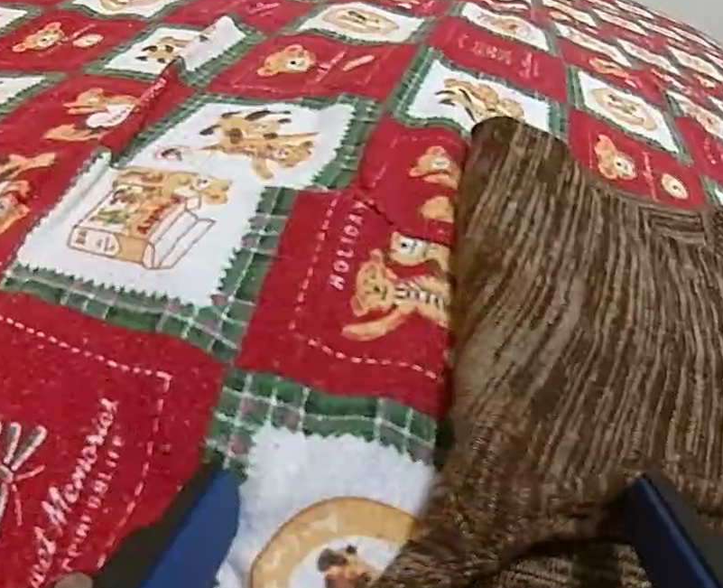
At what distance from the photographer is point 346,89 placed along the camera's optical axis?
257mm

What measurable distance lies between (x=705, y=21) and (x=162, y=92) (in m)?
2.23

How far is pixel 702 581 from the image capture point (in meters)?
0.07

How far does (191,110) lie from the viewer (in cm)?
22.8

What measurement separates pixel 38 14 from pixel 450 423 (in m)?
0.39

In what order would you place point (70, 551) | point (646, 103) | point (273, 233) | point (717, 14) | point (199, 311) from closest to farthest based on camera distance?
point (70, 551) < point (199, 311) < point (273, 233) < point (646, 103) < point (717, 14)

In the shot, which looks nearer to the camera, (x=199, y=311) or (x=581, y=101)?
(x=199, y=311)

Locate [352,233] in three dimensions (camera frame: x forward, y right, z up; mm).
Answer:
(174, -3, 19)

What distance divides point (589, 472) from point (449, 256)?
0.09m

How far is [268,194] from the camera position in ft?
0.61

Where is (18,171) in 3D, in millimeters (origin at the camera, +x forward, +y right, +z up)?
(182, -134, 49)

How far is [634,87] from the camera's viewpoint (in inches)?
15.15

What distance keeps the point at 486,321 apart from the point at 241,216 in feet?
0.28

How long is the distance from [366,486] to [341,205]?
99 millimetres

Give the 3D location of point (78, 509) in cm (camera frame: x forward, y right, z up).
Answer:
(9.7, -6.0, -4.3)

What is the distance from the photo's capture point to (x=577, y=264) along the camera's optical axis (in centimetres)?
16.5

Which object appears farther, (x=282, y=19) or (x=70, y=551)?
(x=282, y=19)

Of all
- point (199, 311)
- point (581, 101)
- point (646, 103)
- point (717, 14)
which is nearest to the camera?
point (199, 311)

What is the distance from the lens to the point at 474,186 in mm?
193

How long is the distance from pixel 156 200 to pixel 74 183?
1.44 inches

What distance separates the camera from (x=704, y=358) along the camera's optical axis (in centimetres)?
15.0

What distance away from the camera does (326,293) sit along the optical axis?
0.503 ft

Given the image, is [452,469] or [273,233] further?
[273,233]
